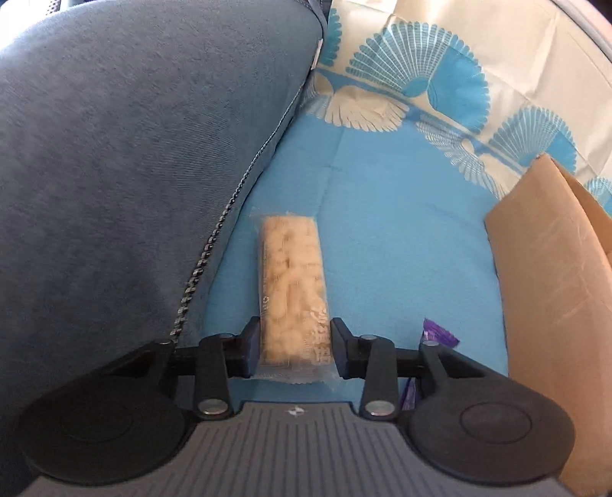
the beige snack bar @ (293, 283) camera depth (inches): 5.9
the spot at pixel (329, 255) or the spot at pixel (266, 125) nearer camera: spot at pixel (266, 125)
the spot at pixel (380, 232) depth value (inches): 10.3
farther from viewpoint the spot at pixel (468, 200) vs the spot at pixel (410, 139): spot at pixel (410, 139)
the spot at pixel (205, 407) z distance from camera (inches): 2.3
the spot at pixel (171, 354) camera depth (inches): 3.3
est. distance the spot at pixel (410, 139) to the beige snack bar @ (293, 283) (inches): 14.6
